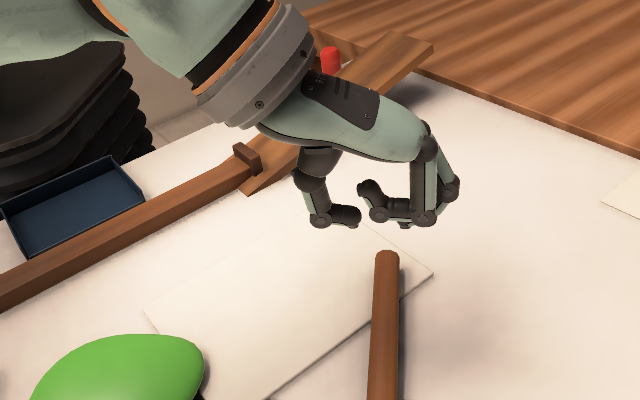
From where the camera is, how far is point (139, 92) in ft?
7.000

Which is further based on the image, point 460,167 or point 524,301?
point 460,167

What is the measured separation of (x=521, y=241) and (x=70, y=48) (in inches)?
14.84

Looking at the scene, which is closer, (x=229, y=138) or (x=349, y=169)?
(x=349, y=169)

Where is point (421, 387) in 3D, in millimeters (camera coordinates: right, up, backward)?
(69, -127, -367)

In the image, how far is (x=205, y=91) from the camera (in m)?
0.242

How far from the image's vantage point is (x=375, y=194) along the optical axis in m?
0.302

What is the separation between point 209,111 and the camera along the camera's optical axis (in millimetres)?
248

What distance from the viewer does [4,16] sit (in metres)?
0.193

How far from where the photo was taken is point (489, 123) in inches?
24.02

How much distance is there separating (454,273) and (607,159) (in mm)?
220

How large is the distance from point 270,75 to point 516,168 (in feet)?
1.240

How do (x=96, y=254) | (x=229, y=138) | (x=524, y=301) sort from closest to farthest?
(x=524, y=301), (x=96, y=254), (x=229, y=138)

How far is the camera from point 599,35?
727 millimetres

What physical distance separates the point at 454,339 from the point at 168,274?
25.1cm

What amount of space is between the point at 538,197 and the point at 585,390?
199 mm

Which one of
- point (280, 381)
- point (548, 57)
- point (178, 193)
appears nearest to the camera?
point (280, 381)

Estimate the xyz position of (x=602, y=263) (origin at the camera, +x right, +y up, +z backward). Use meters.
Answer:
(0.225, -0.051, -0.433)

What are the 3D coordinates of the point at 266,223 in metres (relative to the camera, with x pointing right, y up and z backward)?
(-0.051, -0.023, -0.520)

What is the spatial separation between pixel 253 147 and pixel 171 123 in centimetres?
174.5

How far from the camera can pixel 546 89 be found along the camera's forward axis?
634mm

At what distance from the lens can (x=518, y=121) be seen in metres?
0.606

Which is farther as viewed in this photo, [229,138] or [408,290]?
[229,138]
